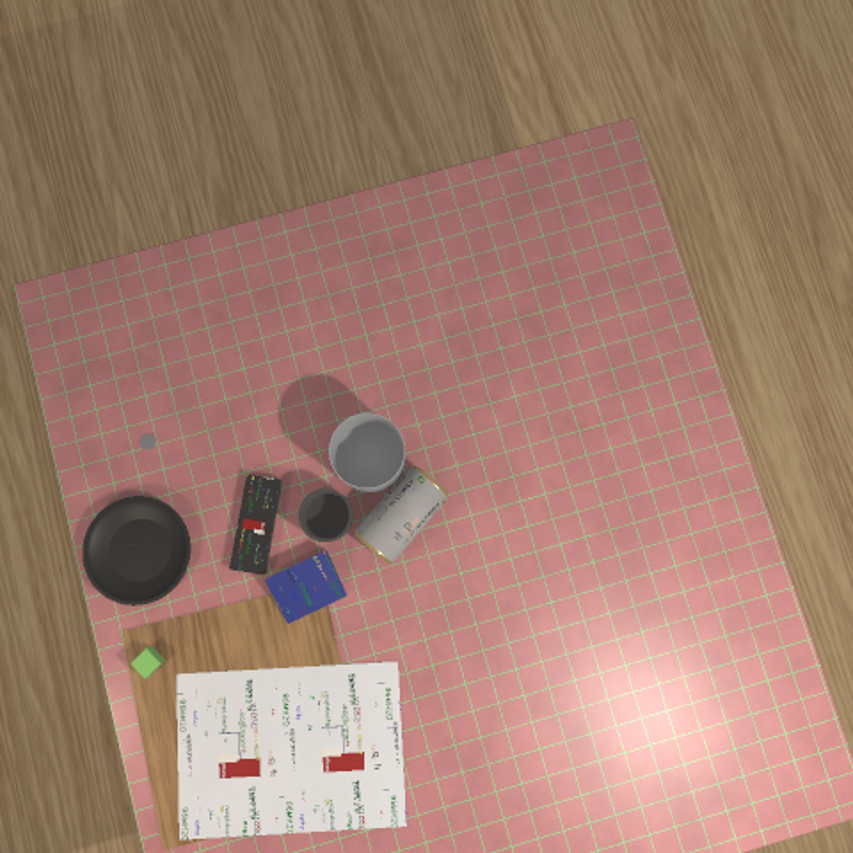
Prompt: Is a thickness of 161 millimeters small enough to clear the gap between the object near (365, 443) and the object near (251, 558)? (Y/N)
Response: N

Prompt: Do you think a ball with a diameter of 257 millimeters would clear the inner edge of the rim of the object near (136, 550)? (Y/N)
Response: N

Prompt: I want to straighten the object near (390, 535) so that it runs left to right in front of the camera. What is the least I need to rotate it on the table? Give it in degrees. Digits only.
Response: 50

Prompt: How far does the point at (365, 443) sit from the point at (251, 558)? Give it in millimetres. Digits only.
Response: 219

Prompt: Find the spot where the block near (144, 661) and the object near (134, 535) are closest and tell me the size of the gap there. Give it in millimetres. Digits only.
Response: 56

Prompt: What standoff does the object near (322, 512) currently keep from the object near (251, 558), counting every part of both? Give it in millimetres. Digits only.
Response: 36

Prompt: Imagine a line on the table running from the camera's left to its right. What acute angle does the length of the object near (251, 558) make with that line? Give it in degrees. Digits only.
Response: 81

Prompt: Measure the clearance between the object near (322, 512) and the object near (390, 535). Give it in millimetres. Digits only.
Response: 9

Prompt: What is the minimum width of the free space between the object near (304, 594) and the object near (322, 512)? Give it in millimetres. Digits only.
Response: 12

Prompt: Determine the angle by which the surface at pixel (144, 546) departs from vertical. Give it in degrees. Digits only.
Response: 90

